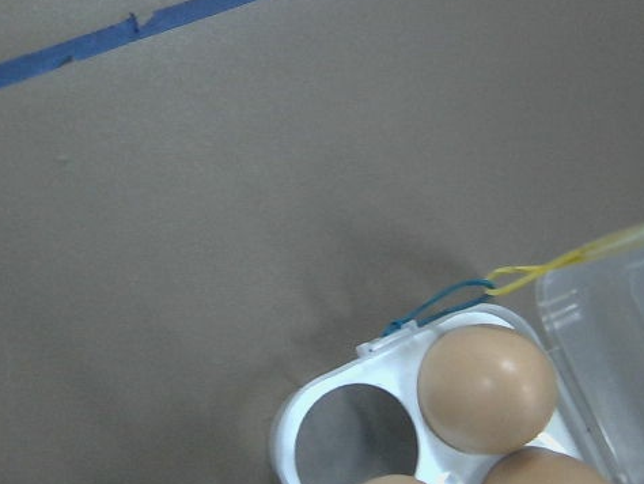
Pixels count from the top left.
What's the grasp width for the egg at x=488, y=393? Tell me briefly. 1.7 in
How far back from the lens is the egg at x=488, y=393? Tell me briefly. Estimated at 7.8 in.
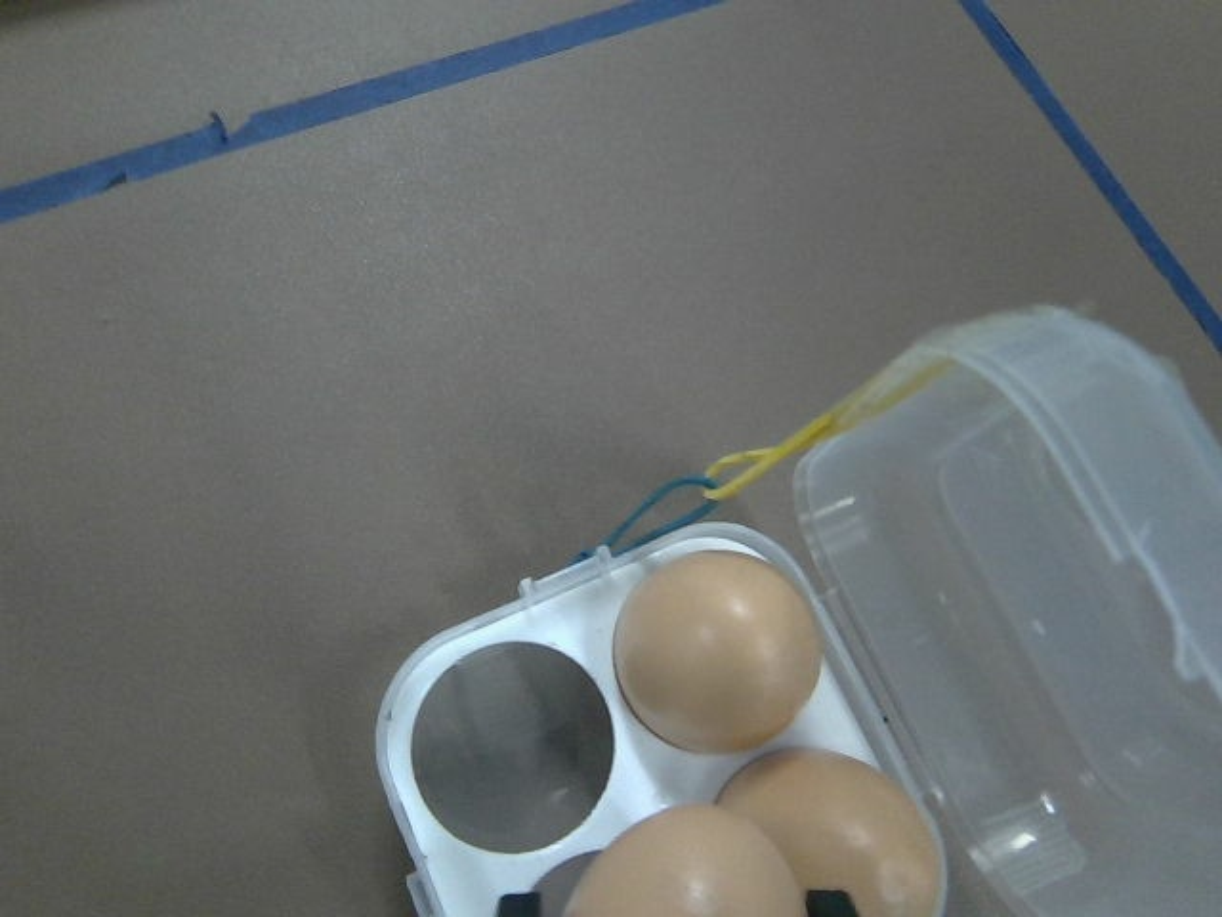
How far back from the lens is the egg at x=718, y=640? Tell me briefly. Estimated at 7.0 in.
